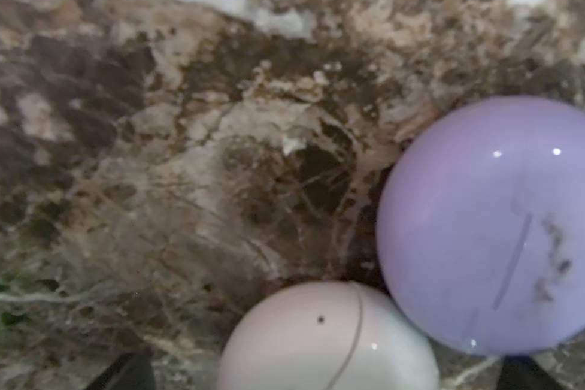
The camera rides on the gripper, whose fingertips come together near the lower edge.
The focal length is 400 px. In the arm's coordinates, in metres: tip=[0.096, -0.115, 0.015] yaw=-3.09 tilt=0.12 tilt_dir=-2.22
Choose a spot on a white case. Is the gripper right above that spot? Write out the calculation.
White case: pixel (324, 388)
Going straight down, the gripper lands at: (325, 376)
Offset right in the image ≈ 0.000 m
Offset up in the image ≈ 0.012 m, after correcting for the viewing angle (in raw pixels, the point is below the landing spot)
Image right, in the arm's axes = (cos(yaw), sin(yaw)) = (cos(-3.09), sin(-3.09)) = (-0.999, -0.052)
Image up, in the arm's axes = (-sin(yaw), cos(yaw)) = (0.052, -0.999)
Move = offset right × image right + offset up × image up = 0.000 × (-0.999, -0.052) + 0.012 × (0.052, -0.999) = (0.001, -0.012) m
Goal = tip + move = (0.096, -0.115) + (0.001, -0.012) = (0.097, -0.127) m
Distance to move = √(0.001² + (-0.012)²) = 0.012 m
Lined up (within 0.02 m)? 0.012 < 0.02, so yes
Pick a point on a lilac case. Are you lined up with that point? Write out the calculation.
Lilac case: pixel (512, 226)
Going straight down, the gripper lands at: (325, 376)
Offset right in the image ≈ 0.030 m
Offset up in the image ≈ 0.046 m
Image right, in the arm's axes = (cos(yaw), sin(yaw)) = (cos(-3.09), sin(-3.09)) = (-0.999, -0.052)
Image up, in the arm's axes = (-sin(yaw), cos(yaw)) = (0.052, -0.999)
Move = offset right × image right + offset up × image up = 0.030 × (-0.999, -0.052) + 0.046 × (0.052, -0.999) = (-0.028, -0.048) m
Goal = tip + move = (0.096, -0.115) + (-0.028, -0.048) = (0.068, -0.163) m
Distance to move = √((-0.028)² + (-0.048)²) = 0.056 m
Lined up (within 0.02 m)? 0.056 ≥ 0.02, so no
